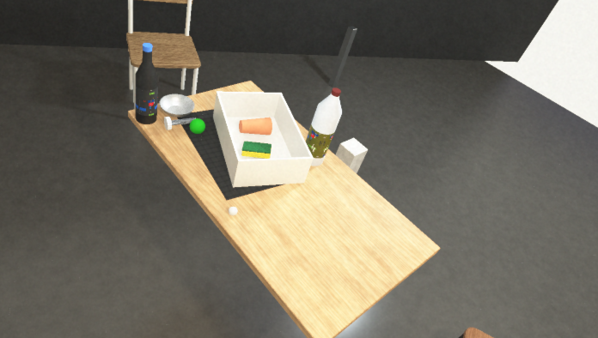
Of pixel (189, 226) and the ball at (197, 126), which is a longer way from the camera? Pixel (189, 226).
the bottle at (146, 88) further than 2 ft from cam Yes.
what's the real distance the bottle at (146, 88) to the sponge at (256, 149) 1.4 ft.
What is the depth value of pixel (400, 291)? 7.9 ft.
